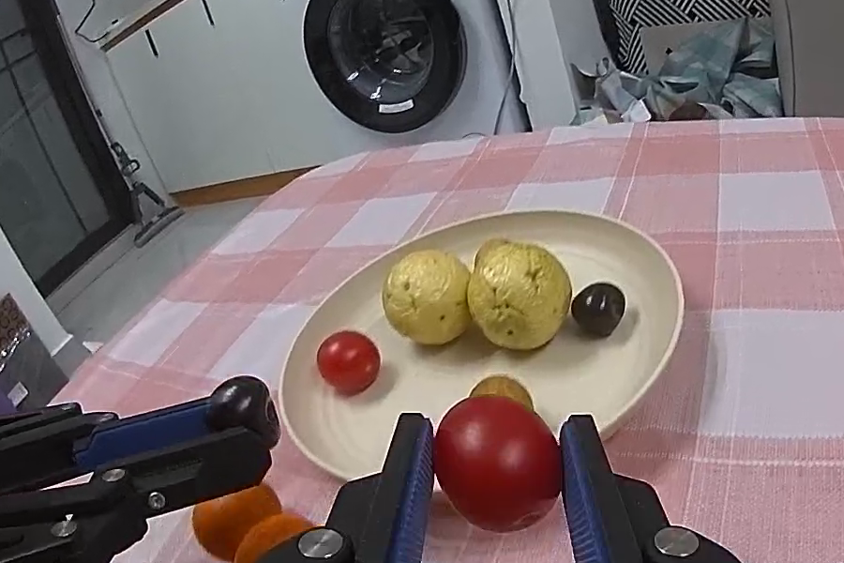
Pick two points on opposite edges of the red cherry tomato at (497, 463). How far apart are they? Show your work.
Actual size ≈ 2.9 cm
Opposite edges: (497, 397), (497, 530)
Apparent size = 530 - 397 = 133 px
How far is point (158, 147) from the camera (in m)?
2.097
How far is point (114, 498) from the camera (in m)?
0.115
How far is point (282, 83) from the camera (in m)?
1.635
